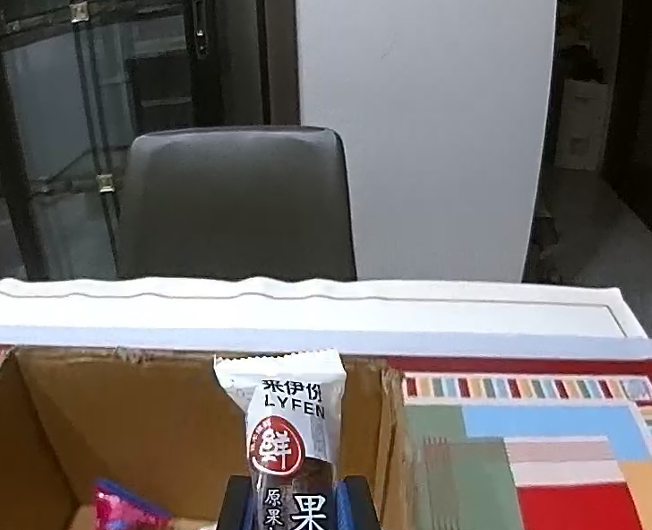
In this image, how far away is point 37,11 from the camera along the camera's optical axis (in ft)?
4.155

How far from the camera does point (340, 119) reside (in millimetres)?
1283

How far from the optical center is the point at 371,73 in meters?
1.221

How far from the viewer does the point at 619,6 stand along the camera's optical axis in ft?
8.907

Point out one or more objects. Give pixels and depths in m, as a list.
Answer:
- pink packet (125, 527): 0.297 m

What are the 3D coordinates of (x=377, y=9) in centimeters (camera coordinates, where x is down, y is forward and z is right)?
(-57.6, 114.8, 11.9)

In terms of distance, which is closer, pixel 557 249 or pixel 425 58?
pixel 425 58

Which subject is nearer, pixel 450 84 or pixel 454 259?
pixel 450 84

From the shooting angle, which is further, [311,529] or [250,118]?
[250,118]

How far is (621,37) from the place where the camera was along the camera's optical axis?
272.8 centimetres

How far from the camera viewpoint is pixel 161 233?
886mm

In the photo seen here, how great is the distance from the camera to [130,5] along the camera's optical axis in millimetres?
1269

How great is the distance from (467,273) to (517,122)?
43.1 centimetres

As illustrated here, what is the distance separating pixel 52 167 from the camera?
1512mm

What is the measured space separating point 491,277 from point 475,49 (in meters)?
0.607

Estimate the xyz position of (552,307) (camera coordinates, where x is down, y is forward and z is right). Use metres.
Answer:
(0.043, 0.607, 0.263)

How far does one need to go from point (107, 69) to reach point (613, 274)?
204.9 centimetres

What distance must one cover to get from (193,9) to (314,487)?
137.1cm
